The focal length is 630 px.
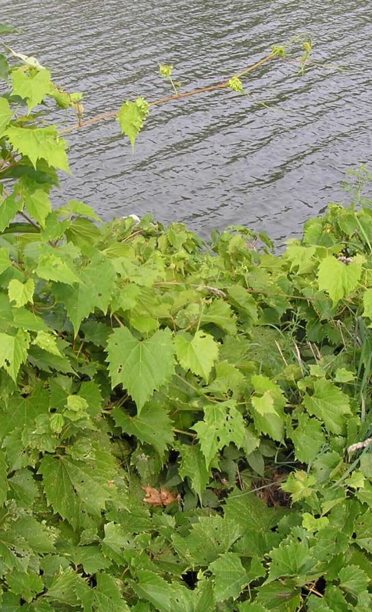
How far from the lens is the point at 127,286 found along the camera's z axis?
2591 mm

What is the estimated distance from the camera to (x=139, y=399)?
2.38m

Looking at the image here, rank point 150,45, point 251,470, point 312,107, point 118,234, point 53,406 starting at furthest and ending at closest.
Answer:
point 150,45 → point 312,107 → point 118,234 → point 251,470 → point 53,406

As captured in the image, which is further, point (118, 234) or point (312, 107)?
point (312, 107)

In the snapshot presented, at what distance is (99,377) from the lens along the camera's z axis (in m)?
2.74

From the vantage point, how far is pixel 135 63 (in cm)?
1372

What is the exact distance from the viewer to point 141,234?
4565 mm

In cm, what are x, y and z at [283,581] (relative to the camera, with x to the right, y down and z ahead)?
(38, 107, 243)

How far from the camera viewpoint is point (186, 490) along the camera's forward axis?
9.35ft

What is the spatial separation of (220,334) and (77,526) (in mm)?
1171

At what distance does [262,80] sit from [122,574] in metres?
12.3

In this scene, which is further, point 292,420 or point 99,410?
point 292,420

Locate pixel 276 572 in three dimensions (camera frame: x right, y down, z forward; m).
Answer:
(0.34, 1.00, 2.37)

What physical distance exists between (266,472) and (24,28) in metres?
14.7

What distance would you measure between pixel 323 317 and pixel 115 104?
948 cm

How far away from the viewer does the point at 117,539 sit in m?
2.48

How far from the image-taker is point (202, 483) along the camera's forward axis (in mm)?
2717

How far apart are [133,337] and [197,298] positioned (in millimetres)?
594

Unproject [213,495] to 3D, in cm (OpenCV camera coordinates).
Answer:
(13, 87, 288)

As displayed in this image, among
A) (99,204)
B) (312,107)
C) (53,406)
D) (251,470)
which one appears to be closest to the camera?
(53,406)

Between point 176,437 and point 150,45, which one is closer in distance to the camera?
point 176,437

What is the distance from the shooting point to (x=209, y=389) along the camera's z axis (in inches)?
109

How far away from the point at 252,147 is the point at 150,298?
872cm
